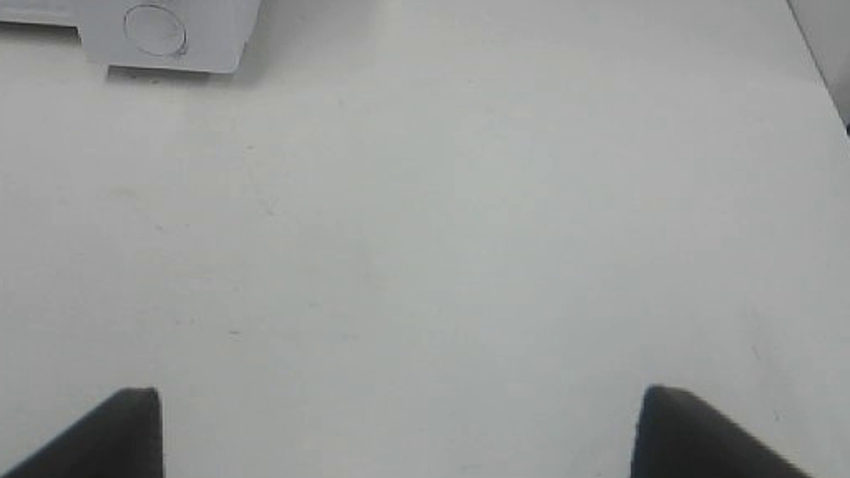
- how much further forward from fingertips to the round button at pixel 153,27
A rough figure will do.
- 16 inches.
- Is the round button at pixel 153,27 leftwards compared to the claw?
- Yep.
